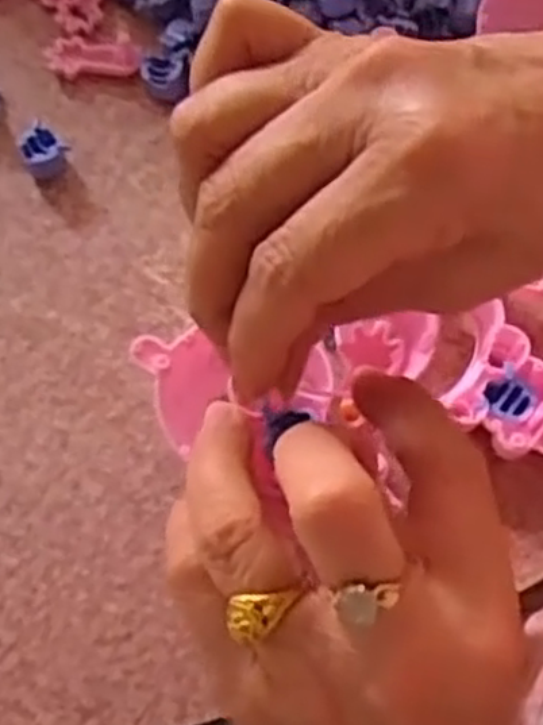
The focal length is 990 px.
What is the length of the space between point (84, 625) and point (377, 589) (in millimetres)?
157

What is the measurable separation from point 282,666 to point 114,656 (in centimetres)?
11.9

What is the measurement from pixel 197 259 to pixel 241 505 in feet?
0.193

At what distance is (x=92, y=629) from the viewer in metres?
0.331

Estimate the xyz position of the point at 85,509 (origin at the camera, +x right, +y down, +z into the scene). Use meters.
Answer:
(-0.066, 0.052, 0.351)

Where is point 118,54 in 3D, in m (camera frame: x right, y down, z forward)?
(-0.065, -0.130, 0.431)

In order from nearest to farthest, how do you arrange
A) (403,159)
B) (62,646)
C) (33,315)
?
(403,159), (62,646), (33,315)

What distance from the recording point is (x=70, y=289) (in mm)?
390

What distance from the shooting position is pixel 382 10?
43.3cm

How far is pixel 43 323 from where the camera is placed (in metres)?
0.384

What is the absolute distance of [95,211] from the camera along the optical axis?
1.328 ft

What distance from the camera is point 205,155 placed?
235mm

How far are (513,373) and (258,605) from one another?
165 mm

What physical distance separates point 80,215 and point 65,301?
0.040 meters

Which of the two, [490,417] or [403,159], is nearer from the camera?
[403,159]

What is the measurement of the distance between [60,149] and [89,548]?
165 millimetres

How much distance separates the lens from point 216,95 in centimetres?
23.6

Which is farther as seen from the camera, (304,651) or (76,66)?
(76,66)

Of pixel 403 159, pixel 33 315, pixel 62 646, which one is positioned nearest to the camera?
pixel 403 159

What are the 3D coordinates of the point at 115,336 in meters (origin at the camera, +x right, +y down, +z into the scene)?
(-0.059, -0.010, 0.380)

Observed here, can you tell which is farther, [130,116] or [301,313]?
[130,116]

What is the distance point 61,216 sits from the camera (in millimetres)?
405

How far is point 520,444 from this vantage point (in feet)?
1.092
